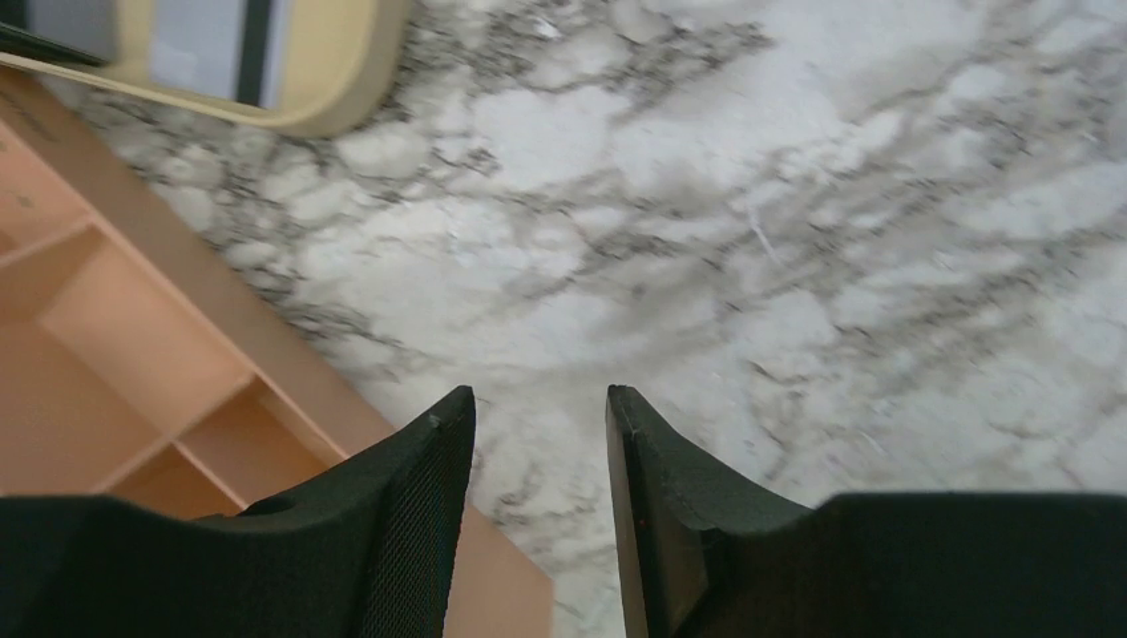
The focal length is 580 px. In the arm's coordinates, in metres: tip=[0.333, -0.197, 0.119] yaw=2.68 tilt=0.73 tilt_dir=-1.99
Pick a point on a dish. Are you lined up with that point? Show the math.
Dish: at (340, 85)
Spot straight below the gripper: (558, 334)
Offset right in the image: about -0.075 m
Offset up in the image: about 0.095 m
Image right, in the arm's axes = (cos(yaw), sin(yaw)) = (cos(2.68), sin(2.68)) = (-0.895, 0.445)
Image up, in the arm's axes = (-sin(yaw), cos(yaw)) = (-0.445, -0.895)
Move = offset right * image right + offset up * image up = -0.075 * (-0.895, 0.445) + 0.095 * (-0.445, -0.895) = (0.025, -0.118) m
Target = tip + move = (0.333, -0.197) + (0.025, -0.118) = (0.358, -0.315) m
Distance to move = sqrt(0.025^2 + (-0.118)^2) = 0.121 m
Lined up (within 0.02 m)? 0.121 >= 0.02, so no
